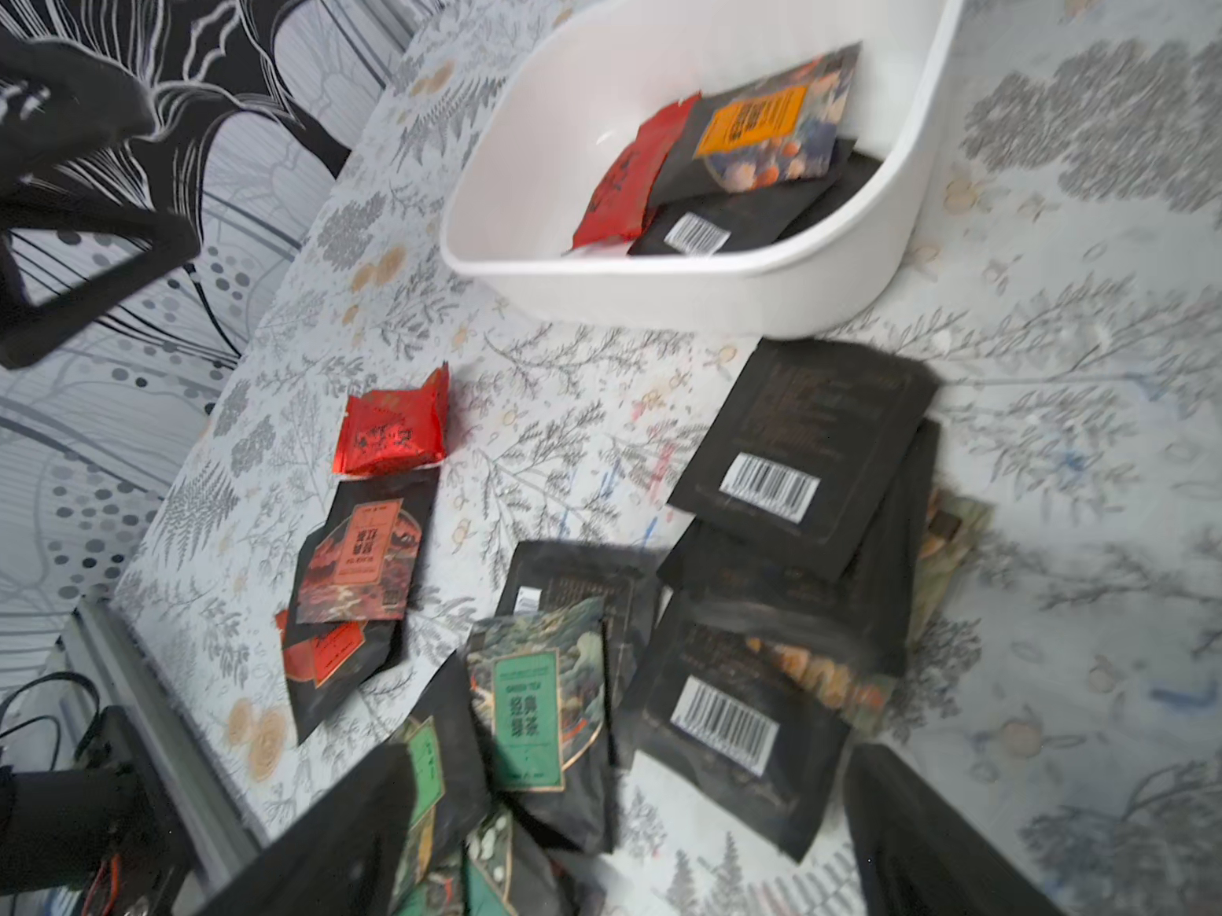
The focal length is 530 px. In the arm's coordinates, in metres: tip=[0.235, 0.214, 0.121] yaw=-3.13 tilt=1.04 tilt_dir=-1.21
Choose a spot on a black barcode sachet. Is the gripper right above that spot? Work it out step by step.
Black barcode sachet: pixel (732, 717)
Spot straight below the gripper: (784, 772)
Gap right in the image ≈ -0.016 m
Gap up in the image ≈ 0.015 m
Image right, in the arm's axes = (cos(yaw), sin(yaw)) = (cos(-3.13), sin(-3.13)) = (-1.000, -0.012)
Image up, in the arm's axes = (-sin(yaw), cos(yaw)) = (0.012, -1.000)
Move = gap right · image right + gap up · image up = -0.016 · (-1.000, -0.012) + 0.015 · (0.012, -1.000) = (0.016, -0.015) m
Goal = tip + move = (0.235, 0.214) + (0.016, -0.015) = (0.251, 0.199) m
Length of the move = √(0.016² + (-0.015)²) = 0.022 m
Lined up (within 0.02 m)? 0.022 ≥ 0.02, so no
